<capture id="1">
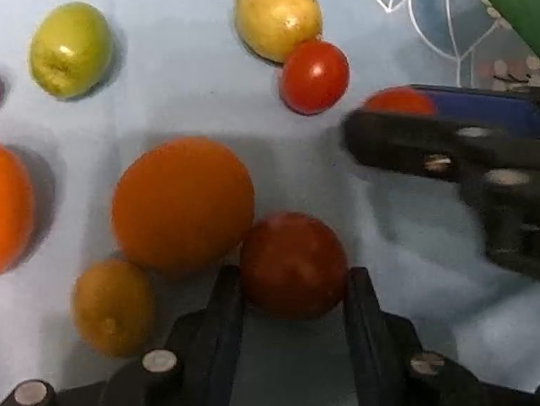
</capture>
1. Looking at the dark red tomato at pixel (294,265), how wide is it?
2.9 centimetres.
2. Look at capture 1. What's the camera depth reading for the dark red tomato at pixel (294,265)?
11.0 centimetres.
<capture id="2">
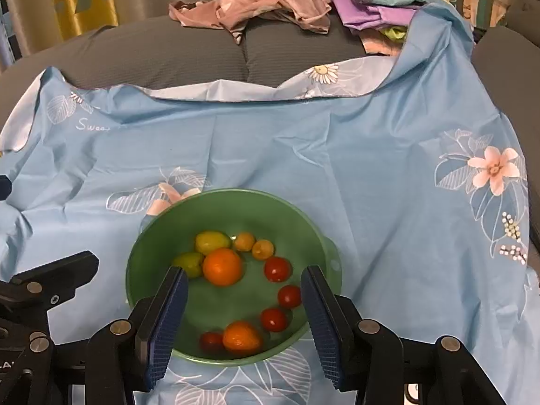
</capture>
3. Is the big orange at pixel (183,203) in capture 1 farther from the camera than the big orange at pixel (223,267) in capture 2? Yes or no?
No.
